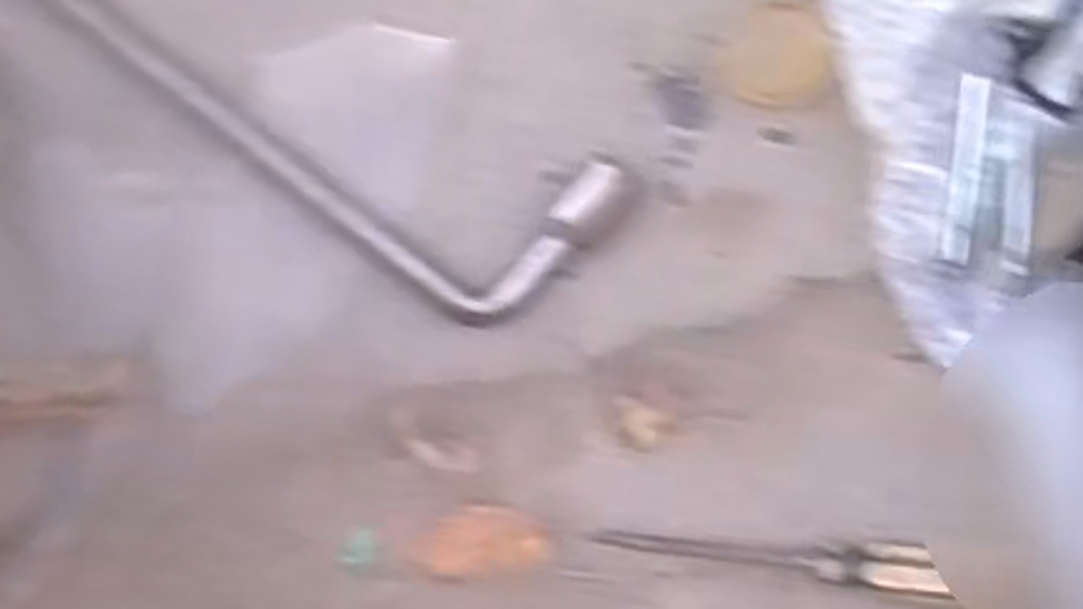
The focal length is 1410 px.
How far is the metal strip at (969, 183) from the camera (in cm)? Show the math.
Edges: (980, 75), (956, 270)
Actual span ≈ 7.3 cm
Span in pixels = √((980 - 956)² + (270 - 75)²) = 196 px
Depth = focal length · actual span / span in pixels = 1410 · 7.3 / 196 = 52.5 cm
